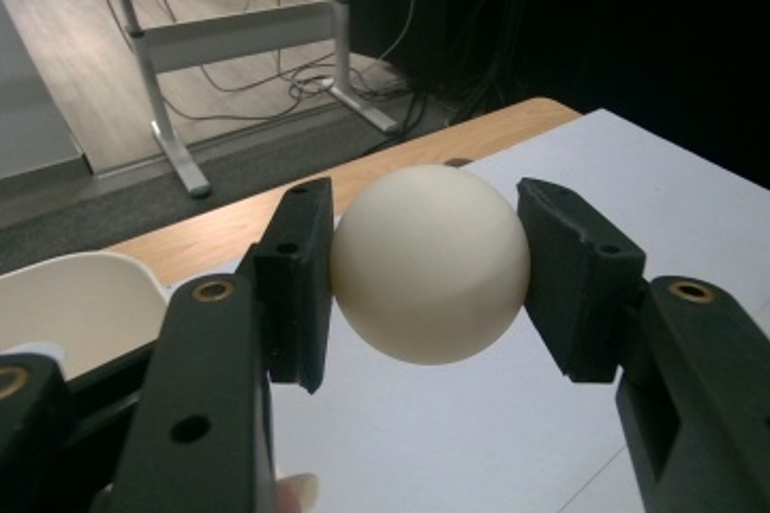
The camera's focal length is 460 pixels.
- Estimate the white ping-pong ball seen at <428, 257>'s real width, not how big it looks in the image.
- It measures about 4.5 centimetres.
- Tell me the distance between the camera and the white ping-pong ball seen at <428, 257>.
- Roughly 9.7 centimetres.
